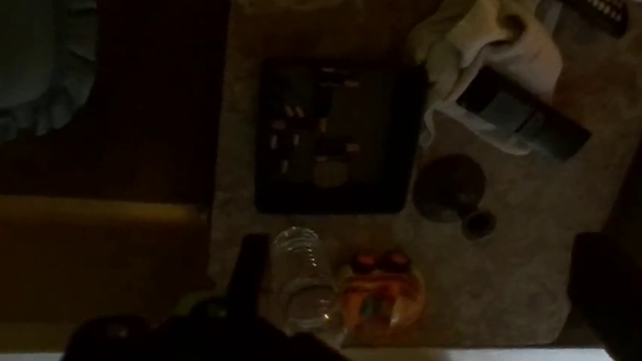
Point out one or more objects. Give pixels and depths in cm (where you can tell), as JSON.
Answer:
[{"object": "black box", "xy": [330, 202], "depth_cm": 63.8}, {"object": "white cloth", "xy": [532, 52], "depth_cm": 56.1}, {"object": "black case", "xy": [524, 114], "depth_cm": 62.5}, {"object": "clear bottle", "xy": [307, 284]}, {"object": "orange toy", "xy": [382, 291], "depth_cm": 70.9}]

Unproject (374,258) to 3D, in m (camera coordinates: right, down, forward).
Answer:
(0.069, 0.101, 0.723)

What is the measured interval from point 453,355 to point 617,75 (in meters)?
0.443

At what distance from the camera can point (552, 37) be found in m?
0.636

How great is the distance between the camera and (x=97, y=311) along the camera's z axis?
880 millimetres

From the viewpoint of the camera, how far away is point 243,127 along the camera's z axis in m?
0.617

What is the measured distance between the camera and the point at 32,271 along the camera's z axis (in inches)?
37.94

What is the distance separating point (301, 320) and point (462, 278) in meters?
0.305

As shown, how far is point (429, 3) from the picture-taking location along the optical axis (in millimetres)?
596

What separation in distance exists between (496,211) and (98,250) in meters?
0.724

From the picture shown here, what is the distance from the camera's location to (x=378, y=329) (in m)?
0.742

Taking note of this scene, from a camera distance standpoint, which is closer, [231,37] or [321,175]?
[231,37]

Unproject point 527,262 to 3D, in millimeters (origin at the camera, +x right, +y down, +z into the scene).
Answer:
(286, 114, 778)

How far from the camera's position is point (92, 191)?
1.175 m

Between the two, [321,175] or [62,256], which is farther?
[62,256]

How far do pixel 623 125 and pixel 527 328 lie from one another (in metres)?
0.325

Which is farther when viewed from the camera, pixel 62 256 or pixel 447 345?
pixel 62 256

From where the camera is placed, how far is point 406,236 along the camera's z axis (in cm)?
72.1
